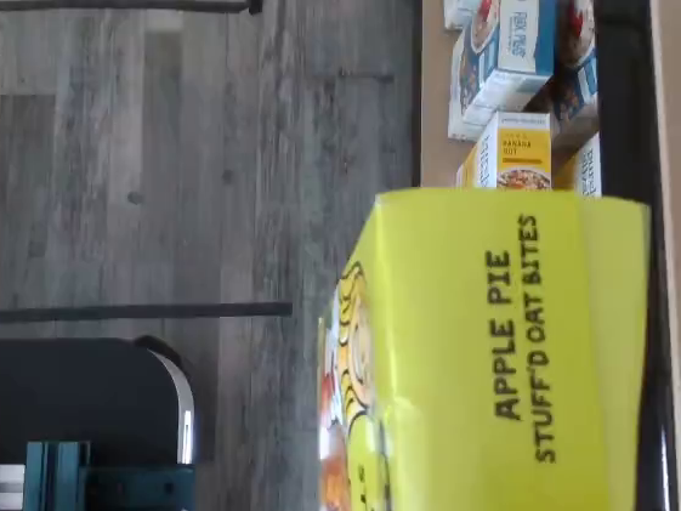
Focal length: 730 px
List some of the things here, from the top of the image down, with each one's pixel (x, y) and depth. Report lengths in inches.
1. yellow and white box: [512, 152], 30.8 in
2. yellow and white box: [582, 174], 33.0 in

